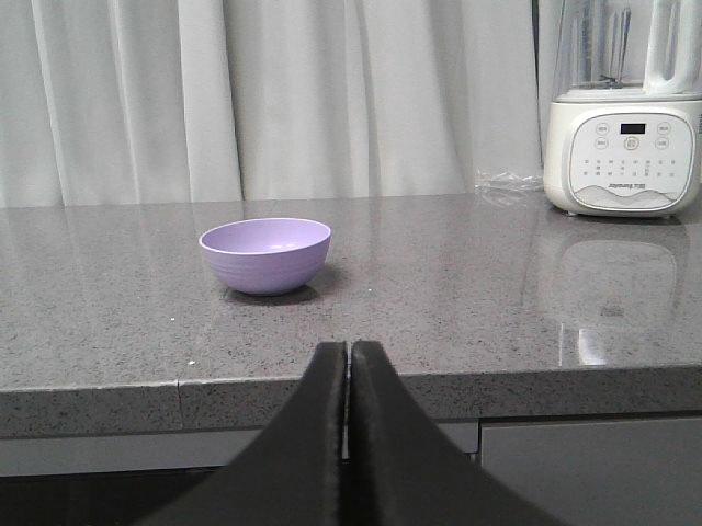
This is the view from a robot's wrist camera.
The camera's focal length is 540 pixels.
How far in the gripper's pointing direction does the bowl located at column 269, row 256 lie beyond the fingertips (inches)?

13.9 in

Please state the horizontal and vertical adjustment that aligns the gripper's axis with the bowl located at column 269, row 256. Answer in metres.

0.069 m left, 0.114 m down

